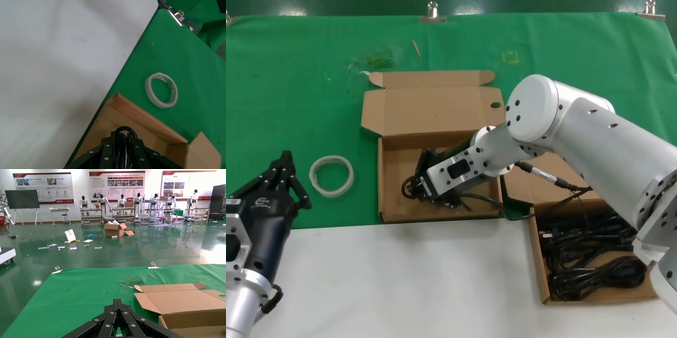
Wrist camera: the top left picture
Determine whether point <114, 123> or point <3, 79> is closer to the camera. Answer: Out of point <114, 123> and point <3, 79>, closest to the camera is point <3, 79>.
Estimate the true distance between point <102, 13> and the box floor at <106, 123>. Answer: The estimated distance from the box floor at <106, 123> to point <102, 13> is 27.6 cm.
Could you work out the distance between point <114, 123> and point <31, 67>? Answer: As the crow flies, point <114, 123> to point <31, 67> is 18.3 cm.
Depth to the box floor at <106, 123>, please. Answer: The distance between the lens and the box floor at <106, 123> is 26.5 cm.
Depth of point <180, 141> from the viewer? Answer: The depth of point <180, 141> is 27.5 cm.
